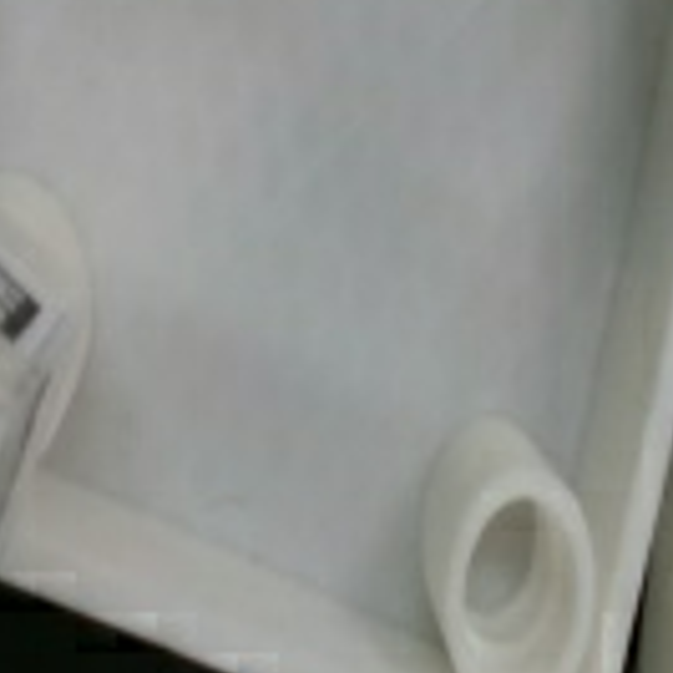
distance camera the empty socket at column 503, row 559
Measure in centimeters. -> Looking through the camera, the empty socket at column 503, row 559 is about 18.9 cm away.
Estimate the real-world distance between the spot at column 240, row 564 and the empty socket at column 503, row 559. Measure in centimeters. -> Measured in 3D, the distance from the spot at column 240, row 564 to the empty socket at column 503, row 559 is 6.2 cm.
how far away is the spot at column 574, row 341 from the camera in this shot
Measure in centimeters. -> Relative to the camera, the spot at column 574, row 341 sits at a depth of 19.2 cm.
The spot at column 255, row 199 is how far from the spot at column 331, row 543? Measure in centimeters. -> The actual distance between the spot at column 331, row 543 and the spot at column 255, row 199 is close to 4.9 cm.
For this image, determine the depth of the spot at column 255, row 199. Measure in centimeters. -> The camera's distance to the spot at column 255, row 199 comes out to 18.2 cm.
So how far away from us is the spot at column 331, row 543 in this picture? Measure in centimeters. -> The camera is separated from the spot at column 331, row 543 by 19.0 cm.
